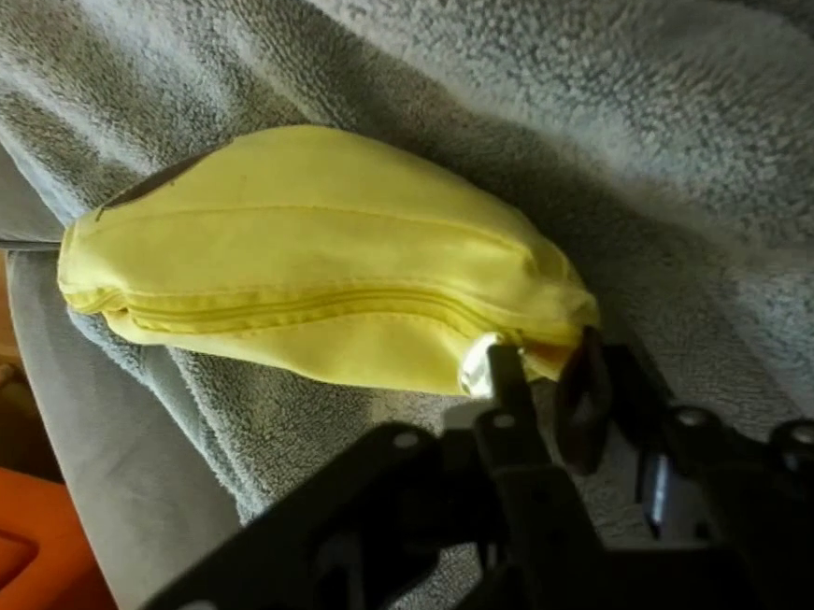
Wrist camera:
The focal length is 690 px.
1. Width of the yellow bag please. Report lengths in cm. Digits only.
7.4
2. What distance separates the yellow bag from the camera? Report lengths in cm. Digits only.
19.1
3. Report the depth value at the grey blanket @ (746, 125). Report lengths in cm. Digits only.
14.5
